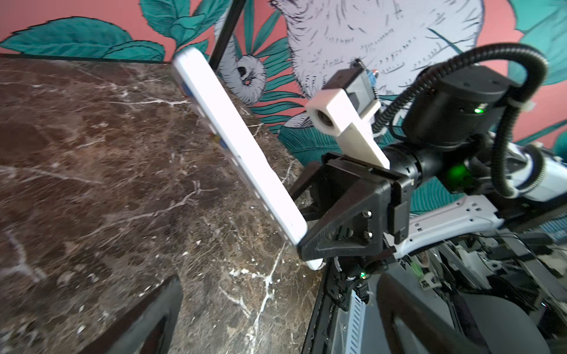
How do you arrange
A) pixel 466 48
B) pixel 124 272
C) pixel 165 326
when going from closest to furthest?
pixel 165 326 → pixel 124 272 → pixel 466 48

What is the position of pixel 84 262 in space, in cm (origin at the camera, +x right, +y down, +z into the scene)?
(-24.9, 11.2, 25.6)

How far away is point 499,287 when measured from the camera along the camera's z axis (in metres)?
1.010

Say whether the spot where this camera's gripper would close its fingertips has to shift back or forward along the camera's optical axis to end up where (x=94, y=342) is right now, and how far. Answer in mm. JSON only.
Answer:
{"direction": "back", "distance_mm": 35}

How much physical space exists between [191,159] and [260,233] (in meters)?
0.221

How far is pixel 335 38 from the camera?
2.019 feet

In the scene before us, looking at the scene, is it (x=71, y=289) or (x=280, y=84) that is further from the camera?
(x=280, y=84)

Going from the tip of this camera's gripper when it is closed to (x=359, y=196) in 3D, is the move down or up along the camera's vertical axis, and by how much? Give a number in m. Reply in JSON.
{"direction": "up", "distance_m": 0.031}

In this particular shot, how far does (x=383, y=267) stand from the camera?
43.2cm

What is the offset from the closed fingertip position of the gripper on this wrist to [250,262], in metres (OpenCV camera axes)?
(-0.053, 0.119, 0.296)

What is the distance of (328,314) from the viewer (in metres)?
0.424

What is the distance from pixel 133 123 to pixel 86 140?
0.090m

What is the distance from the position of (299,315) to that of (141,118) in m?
0.507

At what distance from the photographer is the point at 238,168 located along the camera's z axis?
4.95 inches

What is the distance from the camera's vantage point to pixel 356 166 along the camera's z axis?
19.3cm

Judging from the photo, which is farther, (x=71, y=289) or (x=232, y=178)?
(x=232, y=178)

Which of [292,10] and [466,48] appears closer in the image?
[466,48]

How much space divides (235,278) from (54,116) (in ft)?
1.322

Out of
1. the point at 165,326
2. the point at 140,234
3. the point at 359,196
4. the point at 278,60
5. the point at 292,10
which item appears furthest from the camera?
the point at 278,60

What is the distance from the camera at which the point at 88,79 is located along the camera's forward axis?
41.4cm

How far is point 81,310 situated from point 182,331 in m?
0.119

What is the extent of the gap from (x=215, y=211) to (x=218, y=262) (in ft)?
0.311

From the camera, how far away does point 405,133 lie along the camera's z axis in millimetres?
210

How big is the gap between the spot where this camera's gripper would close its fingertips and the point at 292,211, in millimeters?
61

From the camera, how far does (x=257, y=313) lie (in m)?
0.344

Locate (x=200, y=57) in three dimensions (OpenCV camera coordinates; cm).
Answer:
(-3.8, -5.2, 9.7)

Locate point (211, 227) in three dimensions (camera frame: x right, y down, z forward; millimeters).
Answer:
(-127, 103, 387)
